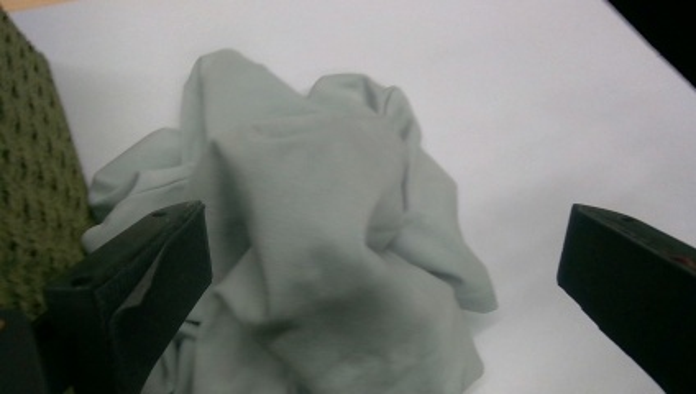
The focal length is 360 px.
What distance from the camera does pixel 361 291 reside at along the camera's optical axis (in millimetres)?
131

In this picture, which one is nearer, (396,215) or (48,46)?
(396,215)

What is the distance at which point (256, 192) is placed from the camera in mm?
128

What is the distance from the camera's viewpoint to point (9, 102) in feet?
0.579

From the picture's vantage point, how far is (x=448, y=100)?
31.0 centimetres

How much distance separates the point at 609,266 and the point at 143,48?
12.93 inches

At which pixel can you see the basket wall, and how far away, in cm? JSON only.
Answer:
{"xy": [33, 189], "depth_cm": 16.3}

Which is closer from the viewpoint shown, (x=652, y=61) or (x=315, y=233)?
(x=315, y=233)

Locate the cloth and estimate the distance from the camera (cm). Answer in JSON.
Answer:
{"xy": [329, 238], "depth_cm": 12.5}

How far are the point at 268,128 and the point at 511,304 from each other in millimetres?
203

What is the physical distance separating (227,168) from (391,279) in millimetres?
76

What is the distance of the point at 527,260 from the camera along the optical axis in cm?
26.0

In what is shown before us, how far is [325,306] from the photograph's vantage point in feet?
0.435

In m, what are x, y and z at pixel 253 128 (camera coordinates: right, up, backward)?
(-0.038, 0.027, -0.141)

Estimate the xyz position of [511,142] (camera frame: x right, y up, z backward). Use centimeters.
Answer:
(13.9, 4.7, -30.2)

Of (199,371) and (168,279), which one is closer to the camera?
(168,279)

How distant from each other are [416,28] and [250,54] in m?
0.159

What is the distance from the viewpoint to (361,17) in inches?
13.12

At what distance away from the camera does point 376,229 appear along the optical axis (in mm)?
150
